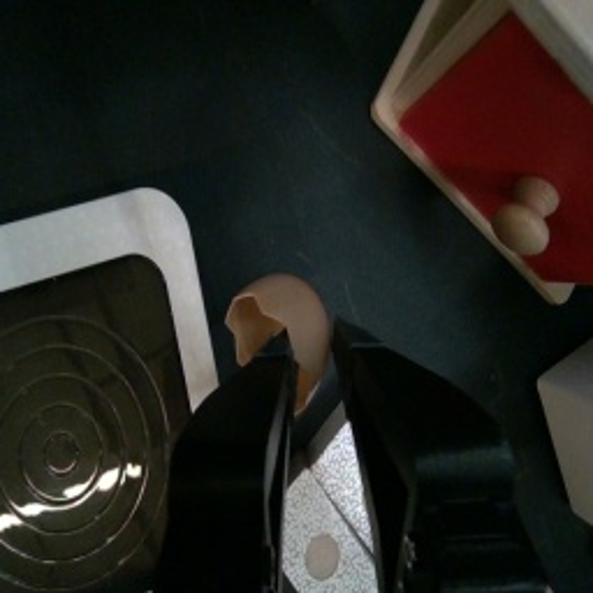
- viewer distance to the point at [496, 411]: 212 millimetres
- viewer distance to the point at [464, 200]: 194 millimetres
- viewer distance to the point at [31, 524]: 155 millimetres
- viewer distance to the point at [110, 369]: 159 millimetres
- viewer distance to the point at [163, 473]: 165 millimetres
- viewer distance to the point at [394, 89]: 178 millimetres
